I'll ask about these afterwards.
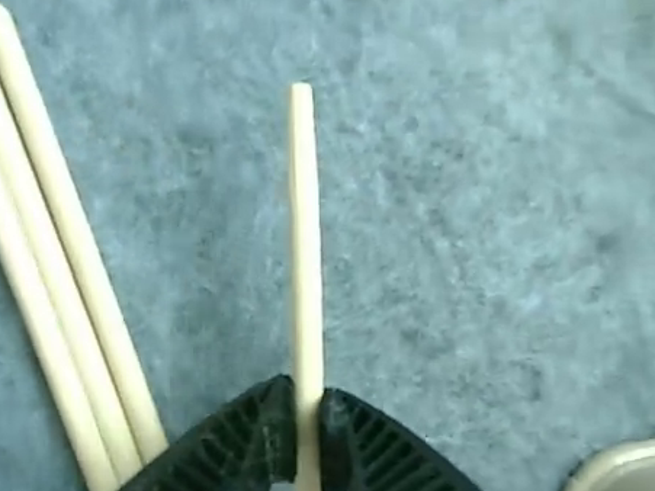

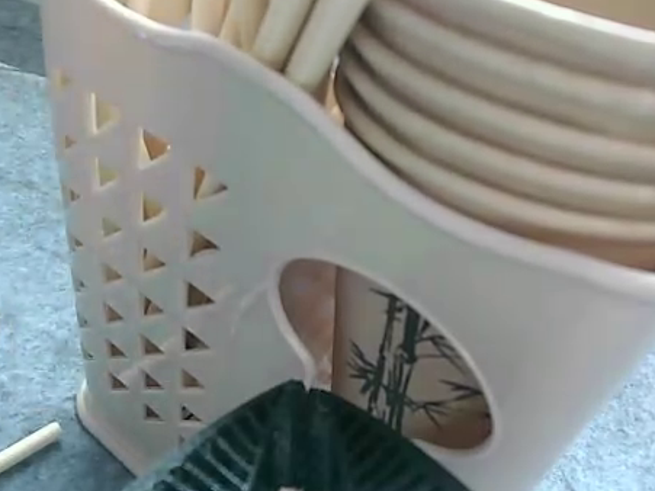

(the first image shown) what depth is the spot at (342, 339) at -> About 5.6 inches
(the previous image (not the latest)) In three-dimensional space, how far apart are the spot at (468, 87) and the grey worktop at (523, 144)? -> About 0.7 inches
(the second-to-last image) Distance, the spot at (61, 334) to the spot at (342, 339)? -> About 2.2 inches
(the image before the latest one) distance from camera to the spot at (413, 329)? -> About 5.7 inches
